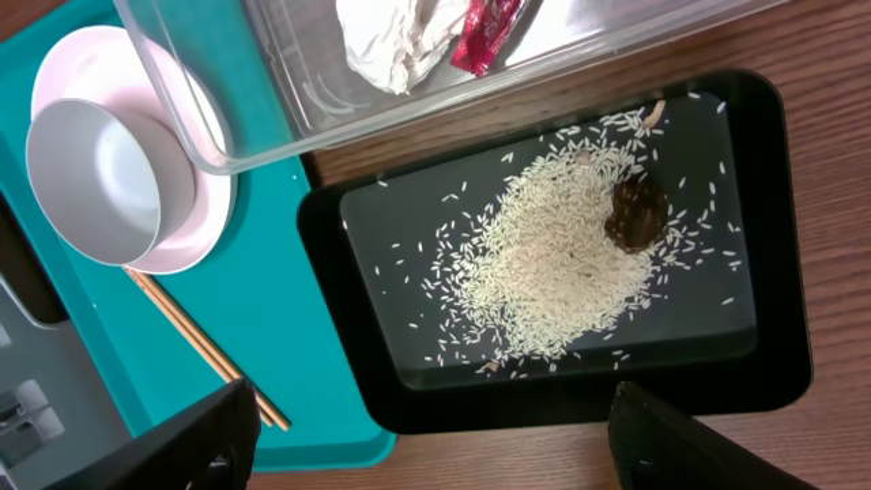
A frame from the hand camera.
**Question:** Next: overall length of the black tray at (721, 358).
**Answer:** 10.8 inches

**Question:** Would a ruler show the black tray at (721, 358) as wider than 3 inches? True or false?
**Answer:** true

